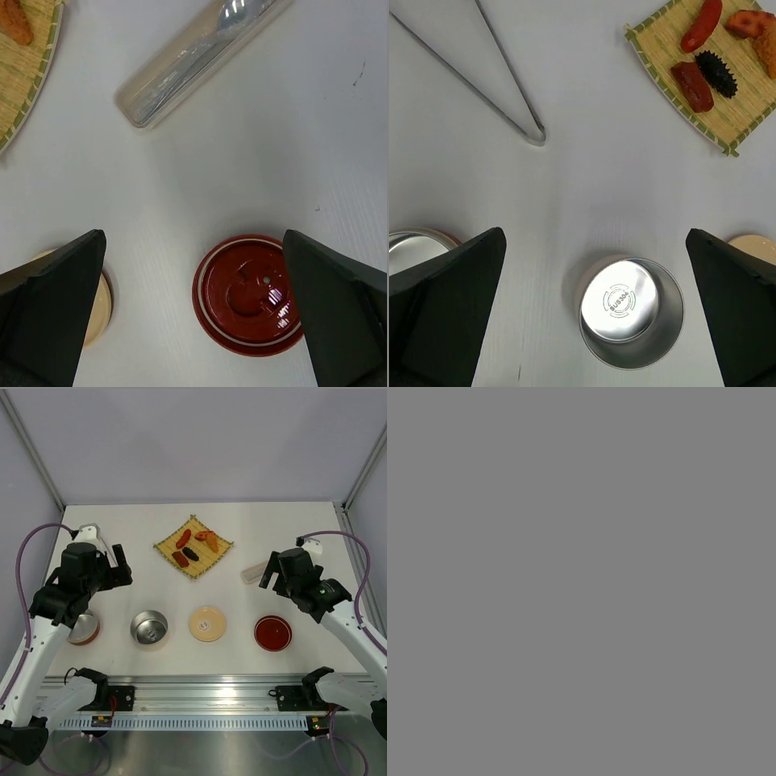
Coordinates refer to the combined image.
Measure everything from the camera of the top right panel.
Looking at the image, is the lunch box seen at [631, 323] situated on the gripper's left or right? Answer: right
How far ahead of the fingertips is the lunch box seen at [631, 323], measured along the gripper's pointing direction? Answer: 5.0 centimeters
